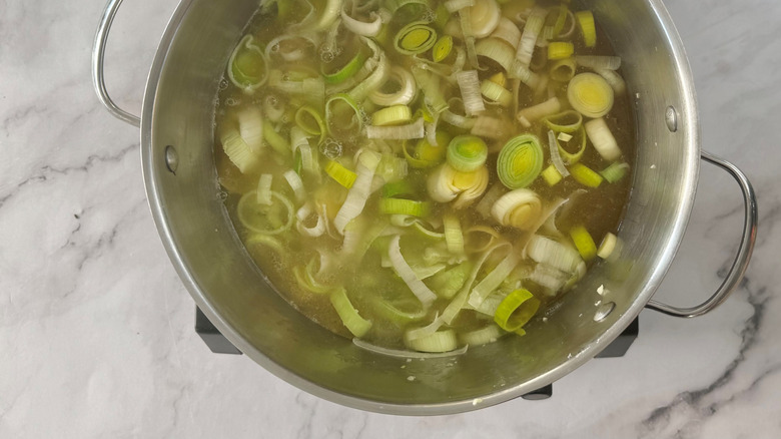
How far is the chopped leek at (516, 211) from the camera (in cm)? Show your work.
Edge pixels: (490, 209), (541, 209)
True span: about 3.0 cm
Apparent span = 541 - 490 = 51 px
Focal length: about 620 px
Distance from the camera = focal length * true span / apparent span = 620 * 3.0 / 51 = 36.5 cm
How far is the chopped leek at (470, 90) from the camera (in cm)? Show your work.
Edge pixels: (465, 70), (477, 115)
True span: about 2.7 cm
Apparent span = sqrt((477 - 465)^2 + (115 - 70)^2) = 47 px
Distance from the camera = focal length * true span / apparent span = 620 * 2.7 / 47 = 35.6 cm
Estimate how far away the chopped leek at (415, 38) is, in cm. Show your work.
Edge pixels: (394, 38), (437, 38)
True span: about 2.6 cm
Apparent span = 437 - 394 = 43 px
Distance from the camera = focal length * true span / apparent span = 620 * 2.6 / 43 = 37.5 cm
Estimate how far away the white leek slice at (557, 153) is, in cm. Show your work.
Edge pixels: (547, 132), (564, 177)
True span: about 2.8 cm
Apparent span = sqrt((564 - 547)^2 + (177 - 132)^2) = 48 px
Distance from the camera = focal length * true span / apparent span = 620 * 2.8 / 48 = 36.2 cm
